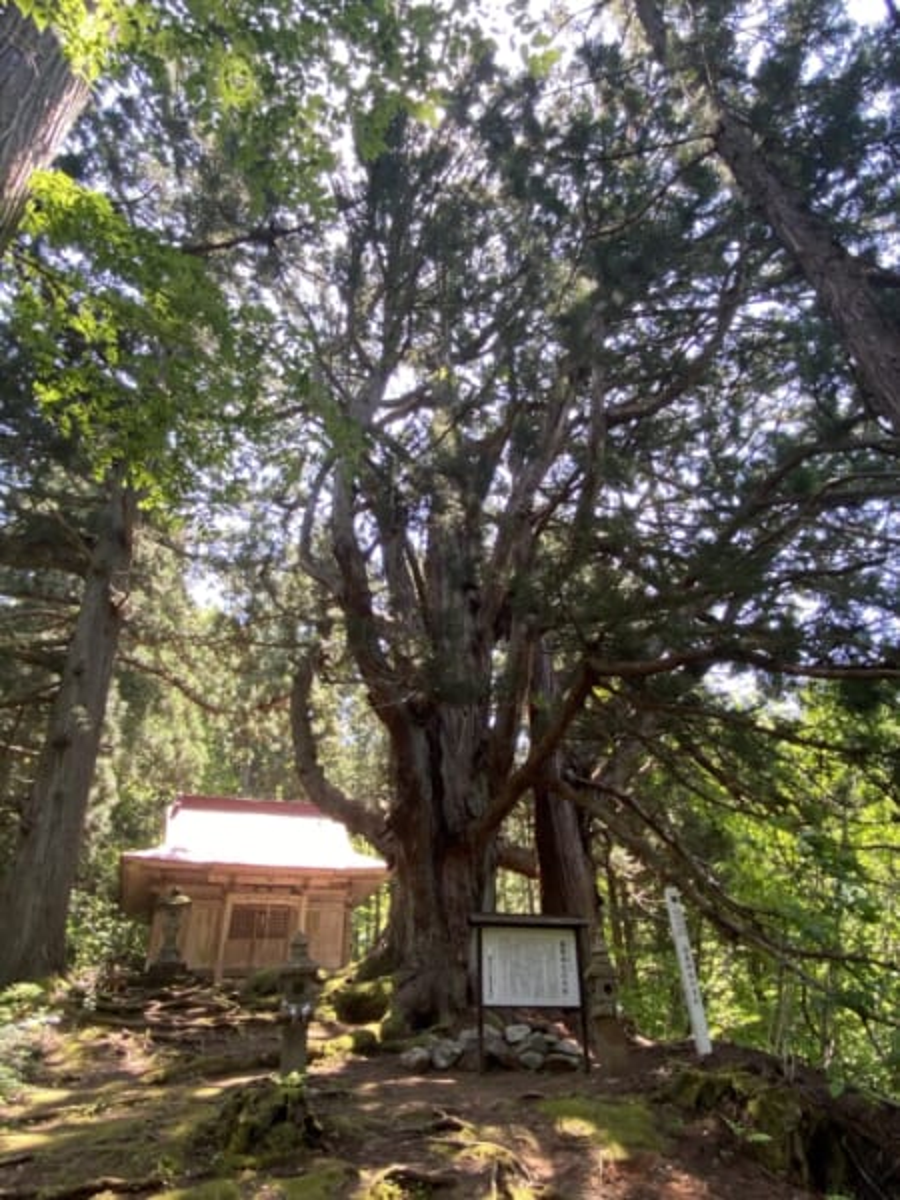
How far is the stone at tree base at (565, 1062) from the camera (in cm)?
563.7
